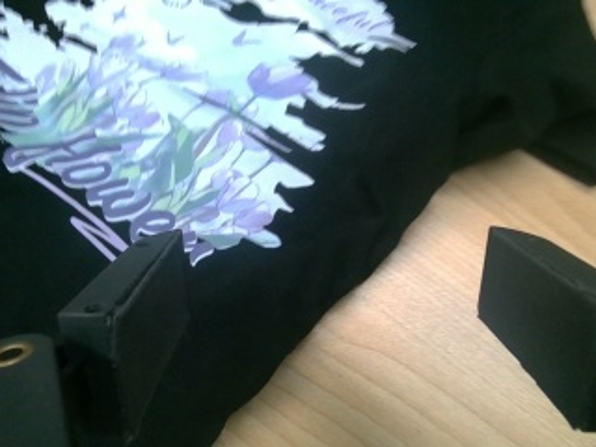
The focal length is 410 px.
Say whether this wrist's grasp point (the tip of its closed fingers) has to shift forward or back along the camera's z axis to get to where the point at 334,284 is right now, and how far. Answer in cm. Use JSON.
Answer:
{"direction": "forward", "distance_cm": 5.4}

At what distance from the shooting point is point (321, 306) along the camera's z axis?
0.162 meters

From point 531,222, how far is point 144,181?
0.179 m

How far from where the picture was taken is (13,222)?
178 millimetres

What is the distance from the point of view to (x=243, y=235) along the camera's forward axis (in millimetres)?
175

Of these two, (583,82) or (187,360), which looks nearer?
(187,360)

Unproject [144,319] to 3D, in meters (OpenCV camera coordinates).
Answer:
(-0.028, 0.017, 0.073)

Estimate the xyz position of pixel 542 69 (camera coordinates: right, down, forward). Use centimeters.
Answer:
(12.6, -7.9, 20.7)

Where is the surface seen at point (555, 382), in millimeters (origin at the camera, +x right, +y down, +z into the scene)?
(48, 30, 75)

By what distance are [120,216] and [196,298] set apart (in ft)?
0.177

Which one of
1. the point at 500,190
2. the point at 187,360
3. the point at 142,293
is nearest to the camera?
the point at 142,293

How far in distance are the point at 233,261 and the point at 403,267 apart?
0.072 meters

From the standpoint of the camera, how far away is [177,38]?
0.240m

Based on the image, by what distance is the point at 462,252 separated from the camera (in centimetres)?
17.6

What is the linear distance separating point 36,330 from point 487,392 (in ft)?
0.564

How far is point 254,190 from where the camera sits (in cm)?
18.6

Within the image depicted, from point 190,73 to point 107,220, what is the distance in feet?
0.320

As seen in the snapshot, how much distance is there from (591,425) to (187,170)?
17.0 cm

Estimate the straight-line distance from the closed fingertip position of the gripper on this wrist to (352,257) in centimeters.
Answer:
6.2

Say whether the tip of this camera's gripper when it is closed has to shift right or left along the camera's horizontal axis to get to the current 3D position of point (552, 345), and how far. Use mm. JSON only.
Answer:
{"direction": "right", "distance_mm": 39}

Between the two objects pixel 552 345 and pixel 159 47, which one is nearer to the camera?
pixel 552 345

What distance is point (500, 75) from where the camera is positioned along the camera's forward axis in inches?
8.03

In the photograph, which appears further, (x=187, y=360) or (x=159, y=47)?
(x=159, y=47)

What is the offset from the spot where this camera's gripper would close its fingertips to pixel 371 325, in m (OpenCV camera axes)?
(0.021, 0.034, 0.048)

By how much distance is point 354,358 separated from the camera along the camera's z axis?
0.154 meters

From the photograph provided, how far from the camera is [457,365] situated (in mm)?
153

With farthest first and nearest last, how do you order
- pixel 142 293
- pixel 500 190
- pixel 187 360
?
pixel 500 190
pixel 187 360
pixel 142 293
